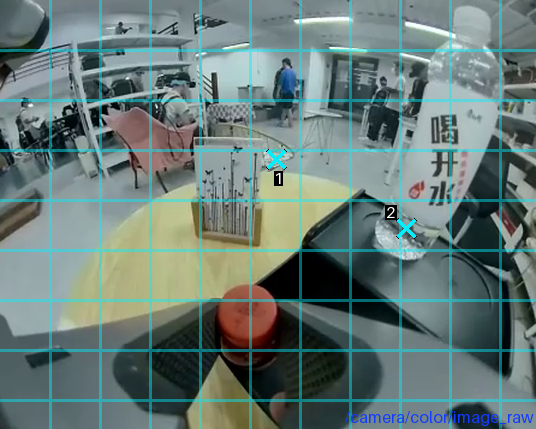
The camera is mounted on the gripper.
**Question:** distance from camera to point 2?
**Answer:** 0.15 m.

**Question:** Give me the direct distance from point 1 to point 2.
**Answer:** 1.12 m.

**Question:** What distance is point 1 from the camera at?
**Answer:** 1.19 m.

